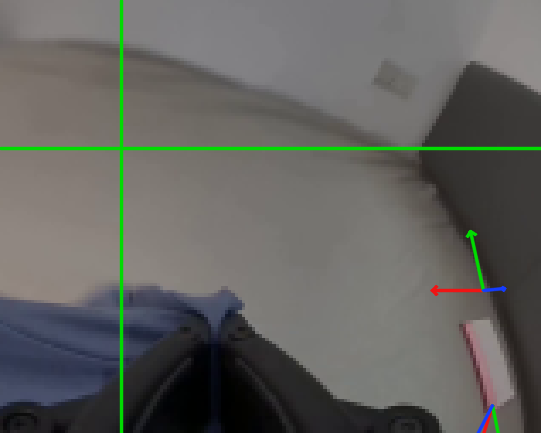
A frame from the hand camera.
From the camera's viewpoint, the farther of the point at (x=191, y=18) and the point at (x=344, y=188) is the point at (x=191, y=18).
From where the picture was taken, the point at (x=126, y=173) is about 0.43 m away.
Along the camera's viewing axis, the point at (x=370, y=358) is 0.36 m out.
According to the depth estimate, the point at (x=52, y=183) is 0.35 m from the camera.
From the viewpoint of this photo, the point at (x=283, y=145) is 0.71 m away.
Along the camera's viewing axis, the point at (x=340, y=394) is 0.31 m out.
